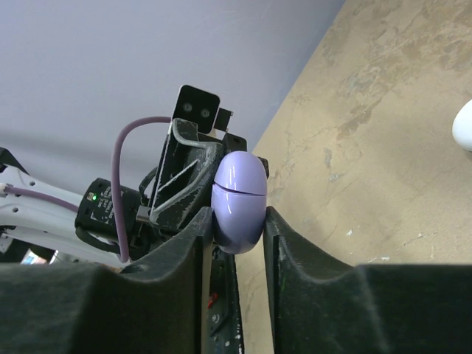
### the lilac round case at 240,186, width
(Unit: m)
0.024 m.

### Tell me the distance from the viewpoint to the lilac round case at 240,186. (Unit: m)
0.124 m.

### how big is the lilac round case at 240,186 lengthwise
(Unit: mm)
46 mm.

